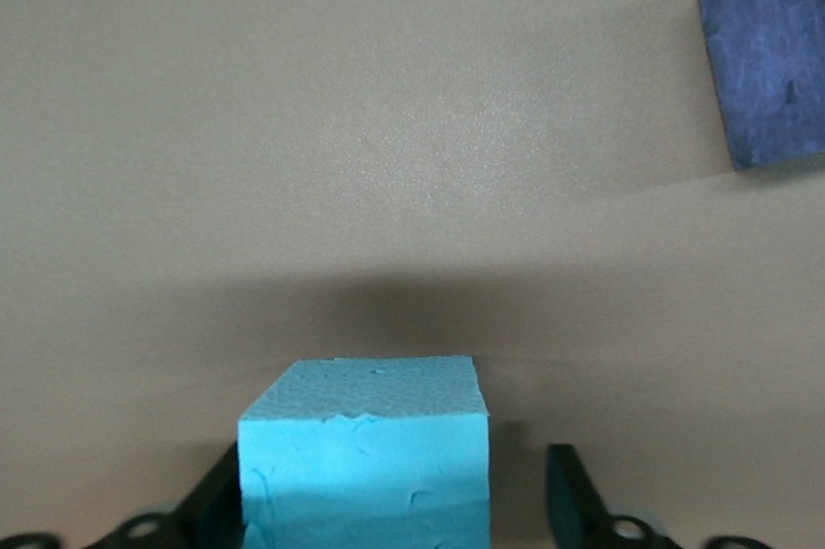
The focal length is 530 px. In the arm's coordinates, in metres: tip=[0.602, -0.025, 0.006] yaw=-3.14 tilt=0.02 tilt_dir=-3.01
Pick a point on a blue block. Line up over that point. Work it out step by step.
Blue block: pixel (364, 464)
Going straight down, the gripper lands at: (405, 459)
Offset right in the image ~ -0.007 m
Offset up in the image ~ 0.020 m
Image right, in the arm's axes = (cos(yaw), sin(yaw)) = (cos(-3.14), sin(-3.14)) = (-1.000, -0.002)
Image up, in the arm's axes = (-sin(yaw), cos(yaw)) = (0.002, -1.000)
Move = offset right * image right + offset up * image up = -0.007 * (-1.000, -0.002) + 0.020 * (0.002, -1.000) = (0.007, -0.020) m
Goal = tip + move = (0.602, -0.025) + (0.007, -0.020) = (0.609, -0.045) m
Distance to move = sqrt(0.007**2 + (-0.020)**2) = 0.021 m
Already lined up (within 0.02 m)? 0.021 >= 0.02, so no
